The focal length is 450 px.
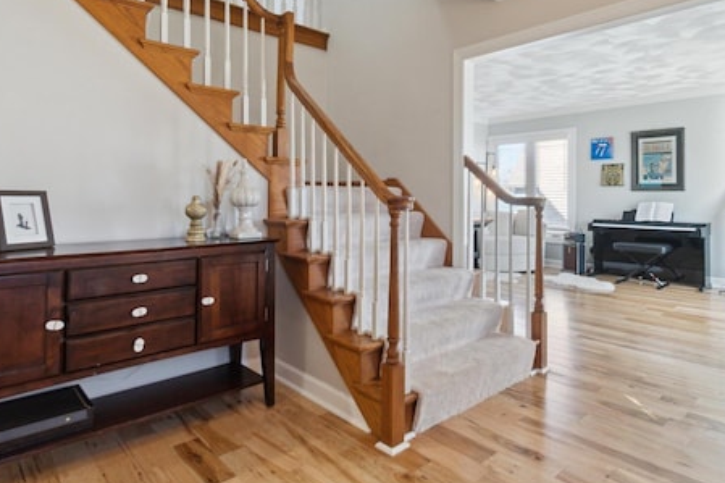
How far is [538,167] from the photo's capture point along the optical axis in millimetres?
7229

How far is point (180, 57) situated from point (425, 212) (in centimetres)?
196

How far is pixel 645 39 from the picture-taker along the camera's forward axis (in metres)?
3.57

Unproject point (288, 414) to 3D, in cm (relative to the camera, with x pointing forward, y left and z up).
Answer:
(255, 37, -90)

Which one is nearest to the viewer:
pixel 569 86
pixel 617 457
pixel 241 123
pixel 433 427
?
pixel 617 457

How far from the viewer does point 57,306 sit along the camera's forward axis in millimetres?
1988

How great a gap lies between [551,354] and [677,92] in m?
4.40

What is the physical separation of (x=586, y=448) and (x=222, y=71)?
3466 millimetres

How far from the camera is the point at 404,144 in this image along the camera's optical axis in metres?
3.68

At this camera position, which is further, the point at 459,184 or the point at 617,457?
the point at 459,184

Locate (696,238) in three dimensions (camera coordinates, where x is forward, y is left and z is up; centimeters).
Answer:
(526, -421, 4)

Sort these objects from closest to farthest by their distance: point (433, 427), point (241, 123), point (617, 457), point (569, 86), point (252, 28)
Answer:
point (617, 457) → point (433, 427) → point (241, 123) → point (252, 28) → point (569, 86)

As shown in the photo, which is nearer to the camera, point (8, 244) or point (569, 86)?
point (8, 244)

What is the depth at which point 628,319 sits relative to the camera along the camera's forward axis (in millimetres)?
4068

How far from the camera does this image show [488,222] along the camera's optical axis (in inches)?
259

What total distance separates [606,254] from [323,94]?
4.57 meters

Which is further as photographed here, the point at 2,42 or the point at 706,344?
the point at 706,344

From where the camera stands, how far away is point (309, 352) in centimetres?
275

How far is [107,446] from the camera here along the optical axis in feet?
7.67

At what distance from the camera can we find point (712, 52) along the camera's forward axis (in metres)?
3.83

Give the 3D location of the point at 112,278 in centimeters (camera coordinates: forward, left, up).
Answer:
(210, 105, -15)

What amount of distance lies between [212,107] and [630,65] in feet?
13.5

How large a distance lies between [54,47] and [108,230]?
0.93m
